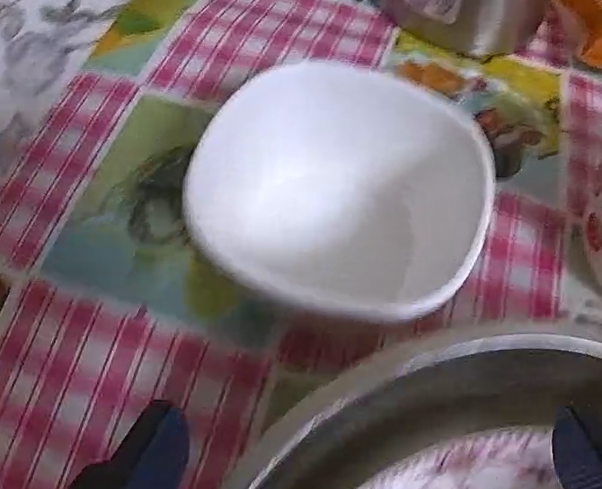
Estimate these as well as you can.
Nearer to camera: pixel <360, 44>, or pixel <236, 334>? Return JSON. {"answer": "pixel <236, 334>"}
Please determine whether pixel <337, 28> is closer to the camera than pixel <327, 394>. Return JSON. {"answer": false}
Work out how far pixel <559, 170> is from the camera's viewpoint. Report lengths in metres. Return JSON. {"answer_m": 0.288}
How far is pixel <589, 68> from where the picture was taken (metres)? Return JSON. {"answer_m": 0.336}
How far do you reckon pixel <559, 170> is from pixel <360, 44> (metres)? Return JSON. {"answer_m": 0.143}
Work out how far pixel <438, 12> is from the camera's viewpoint. Report lengths in metres. Return JSON. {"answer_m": 0.313}
